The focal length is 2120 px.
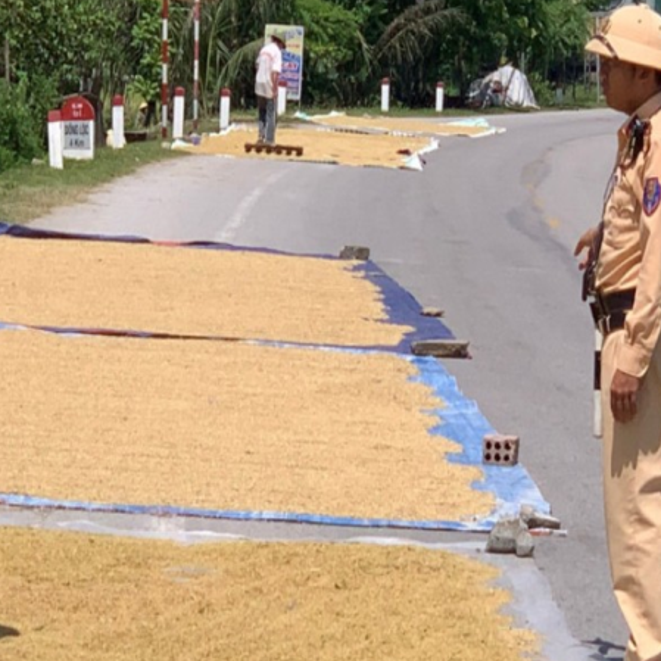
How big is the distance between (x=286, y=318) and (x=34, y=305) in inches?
65.1

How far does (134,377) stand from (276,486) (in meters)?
2.54

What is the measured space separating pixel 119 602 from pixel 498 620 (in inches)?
51.2

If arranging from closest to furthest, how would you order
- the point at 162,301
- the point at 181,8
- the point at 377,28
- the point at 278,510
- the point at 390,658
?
1. the point at 390,658
2. the point at 278,510
3. the point at 162,301
4. the point at 181,8
5. the point at 377,28

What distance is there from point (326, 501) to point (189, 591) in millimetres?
1521

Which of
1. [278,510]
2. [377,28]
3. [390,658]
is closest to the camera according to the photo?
[390,658]

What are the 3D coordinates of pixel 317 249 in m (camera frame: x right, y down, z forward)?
(-0.12, -0.74, 19.33)

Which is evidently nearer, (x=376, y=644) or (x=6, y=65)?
(x=376, y=644)

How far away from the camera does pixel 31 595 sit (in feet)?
24.2

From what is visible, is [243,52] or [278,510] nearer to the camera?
[278,510]

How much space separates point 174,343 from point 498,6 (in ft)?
157

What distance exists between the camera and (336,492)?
9067 mm

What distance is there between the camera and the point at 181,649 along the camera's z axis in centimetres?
676

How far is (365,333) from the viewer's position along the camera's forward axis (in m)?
13.6

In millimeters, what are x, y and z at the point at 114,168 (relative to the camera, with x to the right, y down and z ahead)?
(-2825, -2114, 27687)

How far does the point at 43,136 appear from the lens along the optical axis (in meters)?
31.8

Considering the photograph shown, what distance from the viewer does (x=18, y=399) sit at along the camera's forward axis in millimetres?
10752

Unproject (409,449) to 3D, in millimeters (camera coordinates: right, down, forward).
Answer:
(376, 564, 10023)

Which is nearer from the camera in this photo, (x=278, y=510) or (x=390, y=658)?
(x=390, y=658)

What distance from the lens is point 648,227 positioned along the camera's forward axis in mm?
6243

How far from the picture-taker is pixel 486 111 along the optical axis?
191ft

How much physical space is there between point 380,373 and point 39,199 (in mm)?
11274

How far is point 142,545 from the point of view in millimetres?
8094
